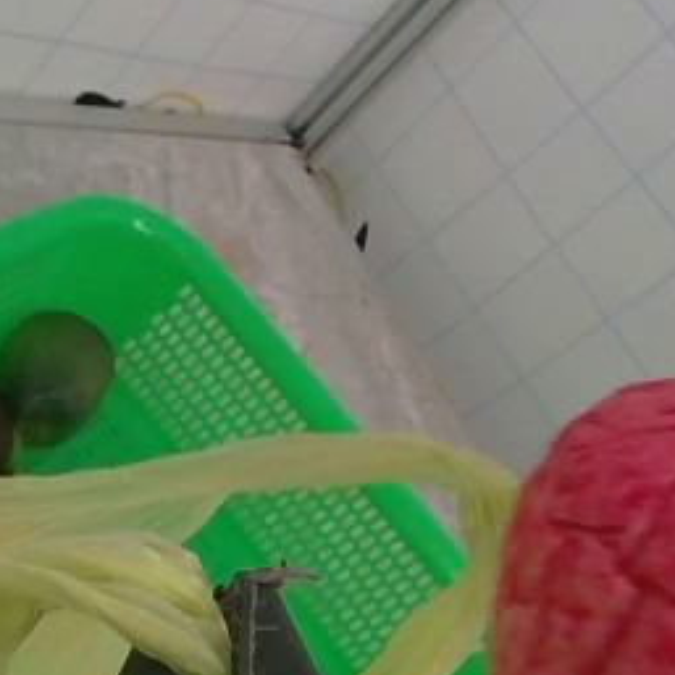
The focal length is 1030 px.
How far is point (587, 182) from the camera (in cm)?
80.5
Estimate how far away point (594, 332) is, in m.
0.805
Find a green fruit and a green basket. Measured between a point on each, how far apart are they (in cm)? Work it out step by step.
Green fruit: pixel (53, 371), depth ~ 50.6 cm
Green basket: pixel (211, 376), depth ~ 56.3 cm
Gap across the image ~ 7.8 cm
Depth gap = 56.3 - 50.6 = 5.7 cm
Straight-line distance = sqrt(gap across the image**2 + depth gap**2) = sqrt(7.8**2 + 5.7**2) = 9.7 cm
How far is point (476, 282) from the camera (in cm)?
87.3
